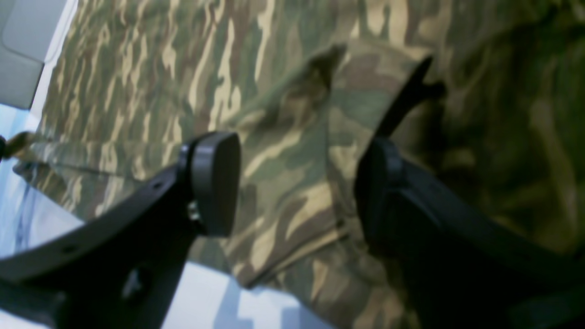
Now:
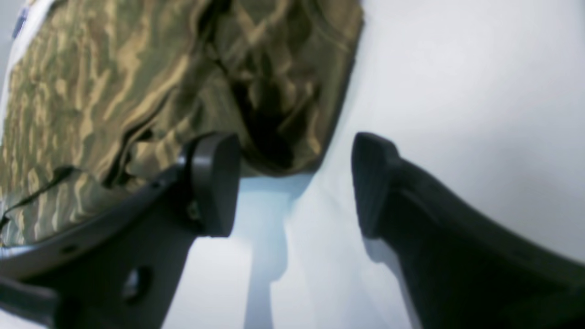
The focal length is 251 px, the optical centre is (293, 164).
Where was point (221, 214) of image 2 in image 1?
on the gripper
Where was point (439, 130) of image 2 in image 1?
out of view
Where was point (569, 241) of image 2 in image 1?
out of view
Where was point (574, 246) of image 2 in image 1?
out of view
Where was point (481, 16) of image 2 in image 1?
out of view
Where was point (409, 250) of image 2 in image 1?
on the gripper
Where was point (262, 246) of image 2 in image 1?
out of view
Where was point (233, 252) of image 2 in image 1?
out of view
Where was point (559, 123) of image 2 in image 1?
out of view
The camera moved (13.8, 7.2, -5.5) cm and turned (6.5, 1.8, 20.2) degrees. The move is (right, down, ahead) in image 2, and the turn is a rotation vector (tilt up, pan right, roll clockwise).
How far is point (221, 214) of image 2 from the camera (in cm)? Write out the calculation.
Match in image 1: it moves with the camera, so can't triangulate
Depth by eye ≈ 9.2 cm
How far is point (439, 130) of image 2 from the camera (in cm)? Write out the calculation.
Match in image 1: out of view, so can't triangulate
Depth by eye ≈ 11.4 cm
